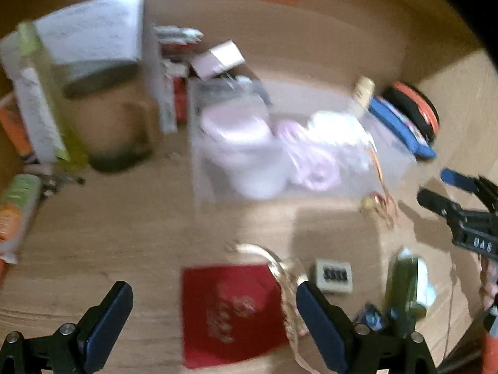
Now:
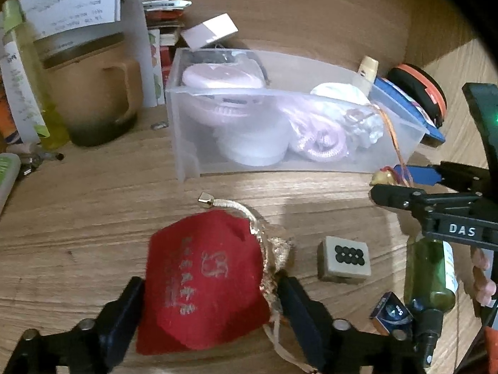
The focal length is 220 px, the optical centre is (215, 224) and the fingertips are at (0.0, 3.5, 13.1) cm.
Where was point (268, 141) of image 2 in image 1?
[272, 176]
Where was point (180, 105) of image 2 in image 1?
[200, 155]
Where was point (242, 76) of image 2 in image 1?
[251, 121]
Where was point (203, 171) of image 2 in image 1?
[217, 203]
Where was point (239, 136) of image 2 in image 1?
[248, 173]
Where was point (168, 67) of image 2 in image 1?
[180, 97]
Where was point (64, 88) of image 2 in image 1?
[84, 118]
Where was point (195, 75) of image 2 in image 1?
[212, 124]
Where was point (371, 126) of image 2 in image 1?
[362, 156]
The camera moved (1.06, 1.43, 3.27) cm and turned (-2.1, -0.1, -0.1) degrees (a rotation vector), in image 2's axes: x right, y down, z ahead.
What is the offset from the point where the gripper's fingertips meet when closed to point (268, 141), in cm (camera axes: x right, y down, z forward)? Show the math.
In image 1: (272, 176)
Lens distortion: too large to triangulate
Depth by eye ≈ 14.9 cm
Right of the camera ≈ 3.9 cm
Down from the camera ≈ -6.0 cm
From the fingertips = (right, down, depth) − fingertips = (3.9, -6.0, 14.9) − (0.0, 3.5, 13.1) = (3.9, -9.5, 1.8) cm
Is that point where the fingertips would close? no
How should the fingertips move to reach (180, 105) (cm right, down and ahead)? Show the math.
In image 1: (200, 155)
Lens distortion: too large to triangulate
Depth by eye ≈ 11.4 cm
Right of the camera ≈ -2.0 cm
Down from the camera ≈ -6.9 cm
From the fingertips = (right, down, depth) − fingertips = (-2.0, -6.9, 11.4) − (0.0, 3.5, 13.1) = (-2.0, -10.4, -1.7) cm
Is that point where the fingertips would close? no
